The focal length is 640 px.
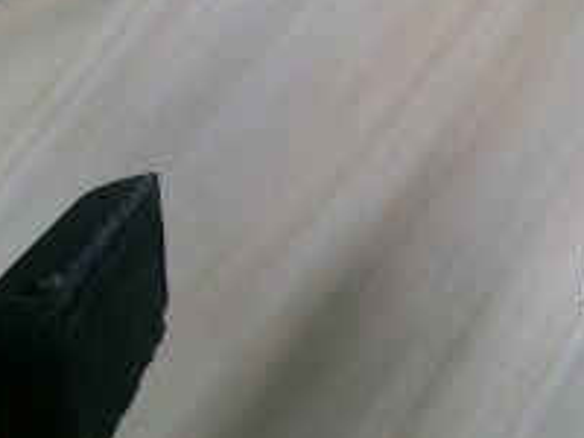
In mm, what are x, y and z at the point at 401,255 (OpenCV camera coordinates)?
(27, 9, 156)

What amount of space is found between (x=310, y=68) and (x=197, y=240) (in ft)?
0.18

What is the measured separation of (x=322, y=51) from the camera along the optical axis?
0.546 feet

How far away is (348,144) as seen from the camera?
0.530ft

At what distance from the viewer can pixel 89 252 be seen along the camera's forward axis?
0.08 m

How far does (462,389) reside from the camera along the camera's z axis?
15.0 cm

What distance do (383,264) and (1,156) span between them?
0.327 ft

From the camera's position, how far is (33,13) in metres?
0.17

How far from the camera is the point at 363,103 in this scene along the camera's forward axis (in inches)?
6.43

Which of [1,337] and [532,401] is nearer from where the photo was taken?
[1,337]

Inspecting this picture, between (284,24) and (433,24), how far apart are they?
40 millimetres

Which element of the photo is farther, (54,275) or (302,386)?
(302,386)

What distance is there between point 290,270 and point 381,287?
0.073 feet

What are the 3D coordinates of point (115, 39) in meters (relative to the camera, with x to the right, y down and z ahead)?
(-0.047, -0.048, 0.168)

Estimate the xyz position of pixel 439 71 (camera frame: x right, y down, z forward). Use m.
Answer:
(0.039, -0.039, 0.165)

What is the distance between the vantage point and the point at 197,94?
0.17 m

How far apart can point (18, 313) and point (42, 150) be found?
10.5 cm

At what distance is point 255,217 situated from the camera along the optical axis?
15.9cm

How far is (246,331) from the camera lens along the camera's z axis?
153 mm
